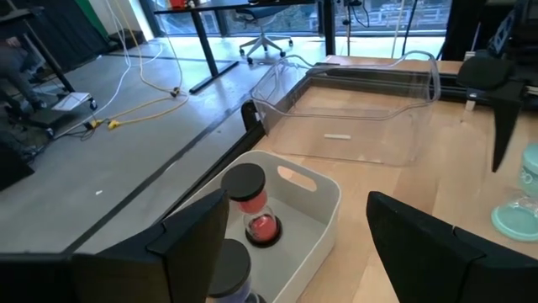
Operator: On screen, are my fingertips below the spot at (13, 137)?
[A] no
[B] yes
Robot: B
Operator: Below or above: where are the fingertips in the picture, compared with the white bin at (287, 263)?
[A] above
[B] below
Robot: A
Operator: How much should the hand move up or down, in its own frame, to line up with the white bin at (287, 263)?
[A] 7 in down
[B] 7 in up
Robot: A
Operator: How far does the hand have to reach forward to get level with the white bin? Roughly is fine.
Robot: 6 in
